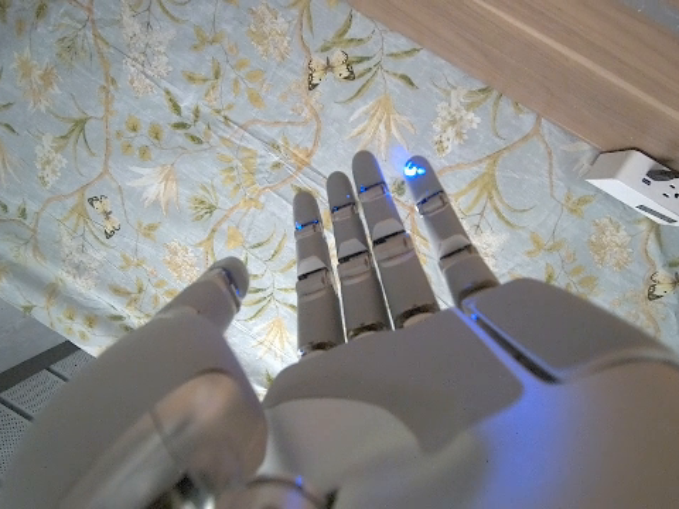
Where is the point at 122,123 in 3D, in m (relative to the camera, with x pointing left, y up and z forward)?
(0.424, 0.234, 0.613)

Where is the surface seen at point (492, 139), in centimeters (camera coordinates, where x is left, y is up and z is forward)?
(-25.8, 17.8, 54.2)

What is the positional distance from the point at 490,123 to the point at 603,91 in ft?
0.535

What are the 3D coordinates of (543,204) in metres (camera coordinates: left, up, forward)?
(-0.350, 0.078, 0.549)

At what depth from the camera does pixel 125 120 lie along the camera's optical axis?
2.006 ft

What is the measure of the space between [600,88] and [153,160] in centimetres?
71.6

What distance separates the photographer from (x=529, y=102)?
50.5 centimetres

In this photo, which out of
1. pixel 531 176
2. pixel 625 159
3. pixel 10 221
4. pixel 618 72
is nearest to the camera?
pixel 618 72

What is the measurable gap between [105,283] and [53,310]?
0.485 feet

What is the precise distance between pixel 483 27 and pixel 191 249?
590 millimetres

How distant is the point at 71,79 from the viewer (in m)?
0.612

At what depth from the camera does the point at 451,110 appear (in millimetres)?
542

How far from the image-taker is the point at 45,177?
0.653 metres

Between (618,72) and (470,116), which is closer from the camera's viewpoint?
(618,72)

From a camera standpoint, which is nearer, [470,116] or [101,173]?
[470,116]

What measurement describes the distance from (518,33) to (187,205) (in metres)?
0.586

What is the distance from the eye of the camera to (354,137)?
565 millimetres

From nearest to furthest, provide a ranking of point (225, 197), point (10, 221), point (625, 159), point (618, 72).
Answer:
point (618, 72), point (625, 159), point (225, 197), point (10, 221)

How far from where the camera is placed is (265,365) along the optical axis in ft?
2.155

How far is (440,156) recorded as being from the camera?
55.5cm

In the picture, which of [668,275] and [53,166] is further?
[53,166]

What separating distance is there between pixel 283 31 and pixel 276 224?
1.004 ft

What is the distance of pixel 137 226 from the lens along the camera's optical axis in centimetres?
64.4
